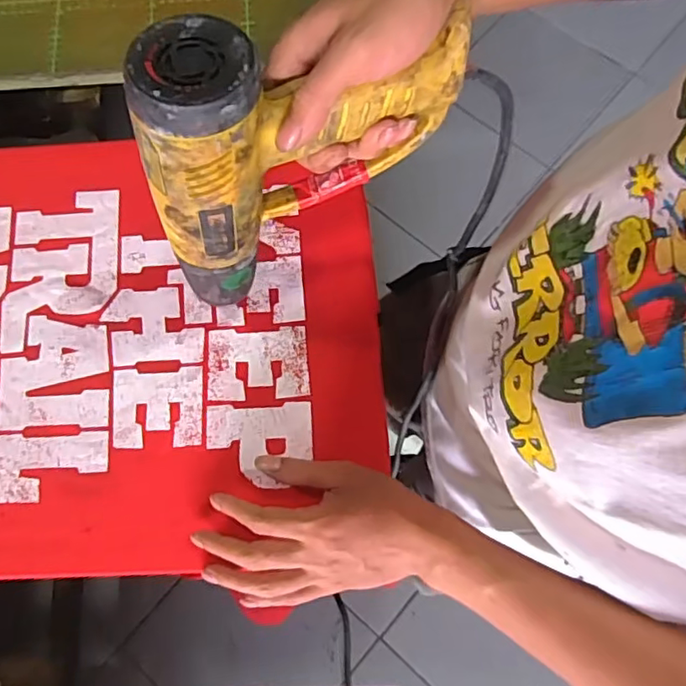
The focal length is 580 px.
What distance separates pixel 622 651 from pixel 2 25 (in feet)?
2.553

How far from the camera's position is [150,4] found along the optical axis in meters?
0.599

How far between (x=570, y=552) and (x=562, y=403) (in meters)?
0.126

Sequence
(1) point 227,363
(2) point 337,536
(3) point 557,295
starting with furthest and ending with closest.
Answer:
(1) point 227,363, (2) point 337,536, (3) point 557,295

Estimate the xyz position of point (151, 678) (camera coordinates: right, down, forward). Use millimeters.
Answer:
(-418, 717, 1188)

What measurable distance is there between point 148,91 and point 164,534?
32.4cm

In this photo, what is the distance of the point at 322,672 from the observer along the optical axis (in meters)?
1.269

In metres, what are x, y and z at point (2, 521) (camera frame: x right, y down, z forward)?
(-0.280, 0.145, 0.435)

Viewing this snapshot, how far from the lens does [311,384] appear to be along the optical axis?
49.5 centimetres

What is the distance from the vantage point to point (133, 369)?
0.484m

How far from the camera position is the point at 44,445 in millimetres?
456

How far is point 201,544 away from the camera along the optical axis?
16.82 inches

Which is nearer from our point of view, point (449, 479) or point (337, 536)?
point (337, 536)

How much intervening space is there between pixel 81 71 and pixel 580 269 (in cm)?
52.1

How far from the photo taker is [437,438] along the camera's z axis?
0.568m

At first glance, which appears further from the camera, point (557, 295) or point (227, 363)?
point (227, 363)

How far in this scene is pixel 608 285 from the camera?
315 mm

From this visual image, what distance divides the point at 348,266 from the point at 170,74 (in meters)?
0.270

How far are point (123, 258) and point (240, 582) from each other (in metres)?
0.299

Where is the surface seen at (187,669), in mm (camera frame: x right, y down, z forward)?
(-350, 715, 1228)

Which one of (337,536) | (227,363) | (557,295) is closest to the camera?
(557,295)

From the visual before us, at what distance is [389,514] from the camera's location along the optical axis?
0.416 meters
